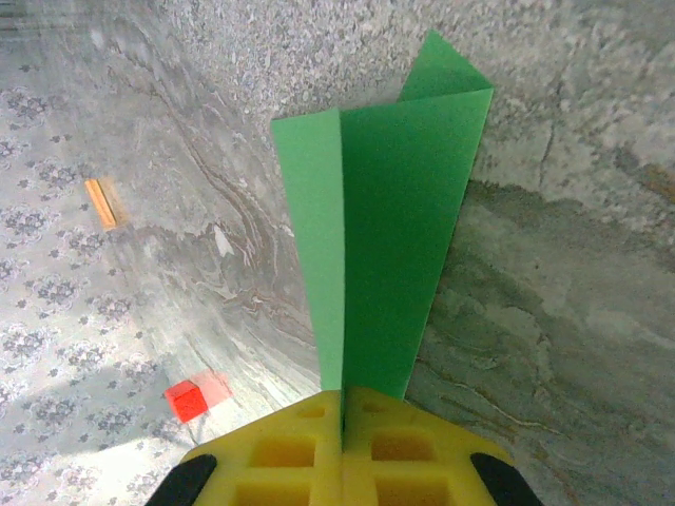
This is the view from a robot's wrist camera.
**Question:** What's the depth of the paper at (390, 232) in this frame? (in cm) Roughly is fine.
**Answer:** 10 centimetres or so.

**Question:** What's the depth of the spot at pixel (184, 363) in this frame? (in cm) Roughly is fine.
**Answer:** 49 centimetres or so.

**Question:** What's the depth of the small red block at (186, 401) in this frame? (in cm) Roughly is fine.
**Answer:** 45 centimetres or so.

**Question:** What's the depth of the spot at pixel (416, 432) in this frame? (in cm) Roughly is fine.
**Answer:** 7 centimetres or so.

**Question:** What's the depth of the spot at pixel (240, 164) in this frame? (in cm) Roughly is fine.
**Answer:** 17 centimetres or so.

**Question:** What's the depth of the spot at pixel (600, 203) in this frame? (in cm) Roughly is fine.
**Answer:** 7 centimetres or so.

